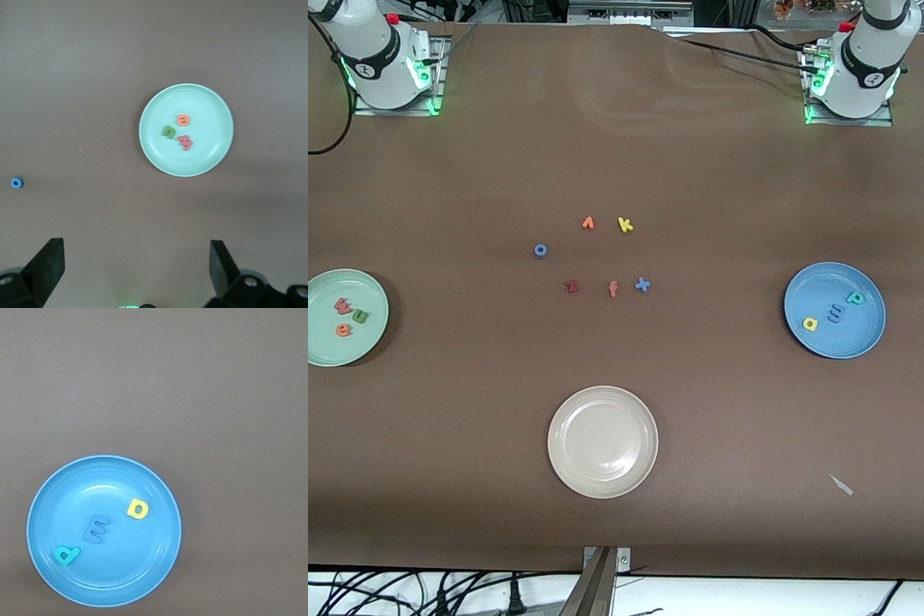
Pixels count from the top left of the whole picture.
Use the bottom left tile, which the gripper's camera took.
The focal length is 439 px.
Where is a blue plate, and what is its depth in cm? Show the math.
Position in the image: (115, 578)
Edges: (49, 586), (158, 477)
Span in pixels = sqrt((158 - 49)^2 + (586 - 477)^2) = 154 px
True span: about 19.6 cm
Depth = focal length * true span / span in pixels = 439 * 19.6 / 154 = 55.9 cm
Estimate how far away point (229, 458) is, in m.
0.57
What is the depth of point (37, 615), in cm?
59.9
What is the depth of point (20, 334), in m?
0.55
